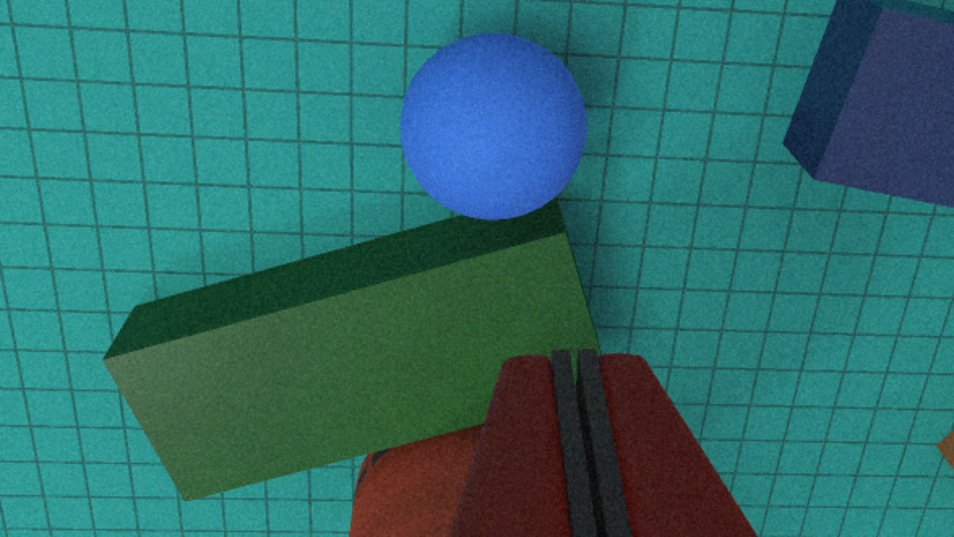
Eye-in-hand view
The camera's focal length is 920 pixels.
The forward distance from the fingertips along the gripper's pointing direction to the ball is 7.4 cm.
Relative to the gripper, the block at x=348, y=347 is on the left.
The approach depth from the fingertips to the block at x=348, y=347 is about 8.7 cm.
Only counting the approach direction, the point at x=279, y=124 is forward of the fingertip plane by 11.1 cm.
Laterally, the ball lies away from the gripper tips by 0.9 cm left.
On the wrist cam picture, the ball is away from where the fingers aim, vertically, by 0.6 cm up.
